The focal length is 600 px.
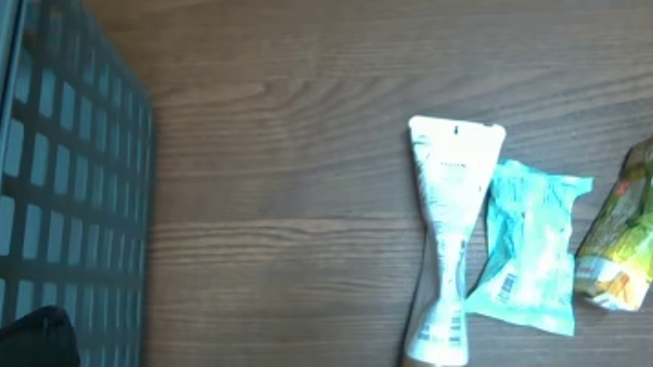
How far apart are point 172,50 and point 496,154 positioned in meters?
0.30

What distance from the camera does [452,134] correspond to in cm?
46.9

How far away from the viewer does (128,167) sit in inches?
17.38

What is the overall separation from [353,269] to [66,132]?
0.805 ft

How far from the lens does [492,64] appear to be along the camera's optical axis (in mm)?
510

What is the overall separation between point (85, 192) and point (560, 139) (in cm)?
36.6

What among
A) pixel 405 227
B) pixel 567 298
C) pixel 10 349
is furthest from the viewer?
pixel 405 227

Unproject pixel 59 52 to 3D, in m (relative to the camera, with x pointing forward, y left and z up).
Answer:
(0.333, 0.146, 0.073)

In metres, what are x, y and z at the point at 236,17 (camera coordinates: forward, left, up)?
(0.548, 0.082, 0.155)

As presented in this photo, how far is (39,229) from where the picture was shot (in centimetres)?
30.8

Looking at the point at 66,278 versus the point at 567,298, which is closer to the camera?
the point at 66,278

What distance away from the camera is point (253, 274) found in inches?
19.69

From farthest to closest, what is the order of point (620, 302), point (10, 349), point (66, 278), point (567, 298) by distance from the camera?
1. point (567, 298)
2. point (620, 302)
3. point (66, 278)
4. point (10, 349)

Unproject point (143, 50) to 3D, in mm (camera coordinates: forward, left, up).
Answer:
(553, 167, 123)

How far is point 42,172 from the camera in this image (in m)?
0.31

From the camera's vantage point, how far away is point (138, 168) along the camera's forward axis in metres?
0.46

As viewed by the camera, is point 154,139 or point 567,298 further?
point 154,139

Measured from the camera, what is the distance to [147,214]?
485 millimetres

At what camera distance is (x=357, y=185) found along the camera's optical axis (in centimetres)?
50.4

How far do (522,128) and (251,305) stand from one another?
0.27 meters

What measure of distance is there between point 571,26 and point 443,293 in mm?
272

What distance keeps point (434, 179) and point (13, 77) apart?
29.1cm
